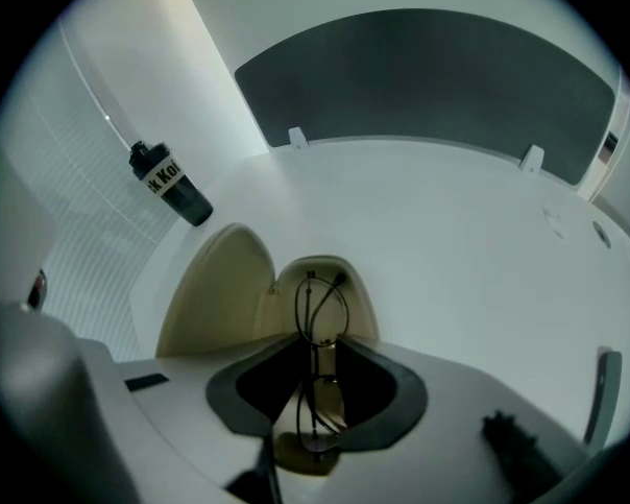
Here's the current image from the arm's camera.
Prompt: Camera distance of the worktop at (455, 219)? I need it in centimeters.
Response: 14.3 centimeters

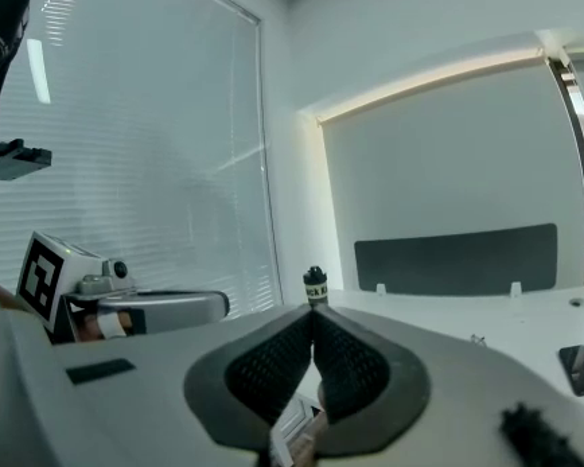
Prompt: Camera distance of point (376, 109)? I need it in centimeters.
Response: 88.8 centimeters

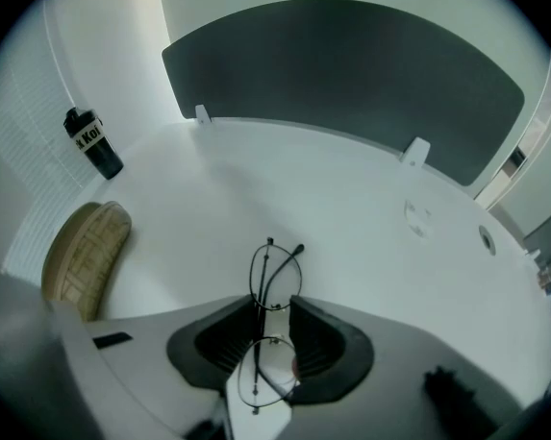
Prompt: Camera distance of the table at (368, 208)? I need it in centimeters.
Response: 16.3 centimeters

